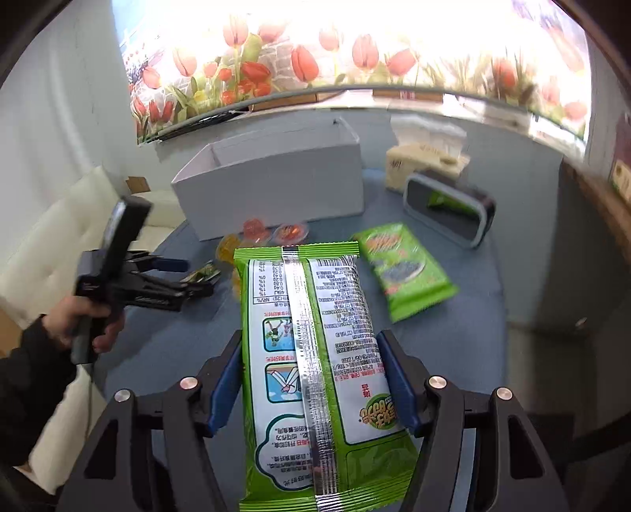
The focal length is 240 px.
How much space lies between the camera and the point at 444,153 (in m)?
0.323

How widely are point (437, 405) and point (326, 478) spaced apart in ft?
0.164

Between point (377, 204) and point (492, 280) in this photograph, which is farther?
point (377, 204)

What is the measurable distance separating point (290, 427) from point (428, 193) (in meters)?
0.331

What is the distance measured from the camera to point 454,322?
22.7 cm

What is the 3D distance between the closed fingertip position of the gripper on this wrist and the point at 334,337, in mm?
24

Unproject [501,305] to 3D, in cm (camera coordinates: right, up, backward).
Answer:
(23.1, -4.0, -22.7)

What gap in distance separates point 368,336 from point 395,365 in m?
0.024

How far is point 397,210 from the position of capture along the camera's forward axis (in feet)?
1.217

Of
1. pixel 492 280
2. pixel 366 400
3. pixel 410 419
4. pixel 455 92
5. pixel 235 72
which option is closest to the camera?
pixel 410 419

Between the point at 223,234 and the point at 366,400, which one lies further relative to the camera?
the point at 223,234

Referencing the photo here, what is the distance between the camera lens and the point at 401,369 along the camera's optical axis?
0.083 metres

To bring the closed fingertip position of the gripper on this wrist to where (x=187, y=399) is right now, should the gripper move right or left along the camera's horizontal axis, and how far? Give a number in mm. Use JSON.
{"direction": "left", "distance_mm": 41}

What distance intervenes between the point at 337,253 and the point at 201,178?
27.1 cm

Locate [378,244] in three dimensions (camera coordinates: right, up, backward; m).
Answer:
(0.085, 0.036, -0.302)

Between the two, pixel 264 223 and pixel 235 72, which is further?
pixel 235 72

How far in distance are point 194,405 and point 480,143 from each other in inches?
25.14

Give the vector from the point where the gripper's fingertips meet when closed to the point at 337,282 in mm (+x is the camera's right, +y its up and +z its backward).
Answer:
(13, 31, -3)

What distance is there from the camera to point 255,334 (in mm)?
106

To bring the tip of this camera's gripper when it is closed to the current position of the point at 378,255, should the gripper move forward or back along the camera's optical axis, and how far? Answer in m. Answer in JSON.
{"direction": "forward", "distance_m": 0.161}

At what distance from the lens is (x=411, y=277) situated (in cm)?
25.4

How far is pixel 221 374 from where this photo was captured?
79 millimetres

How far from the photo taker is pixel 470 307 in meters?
0.234

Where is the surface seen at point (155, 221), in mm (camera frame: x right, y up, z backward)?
(-808, 266, -1047)

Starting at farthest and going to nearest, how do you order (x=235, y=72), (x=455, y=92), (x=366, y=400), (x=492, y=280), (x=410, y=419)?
(x=235, y=72) → (x=455, y=92) → (x=492, y=280) → (x=366, y=400) → (x=410, y=419)

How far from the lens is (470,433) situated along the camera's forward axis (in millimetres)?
149

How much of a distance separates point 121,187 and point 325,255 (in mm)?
1556
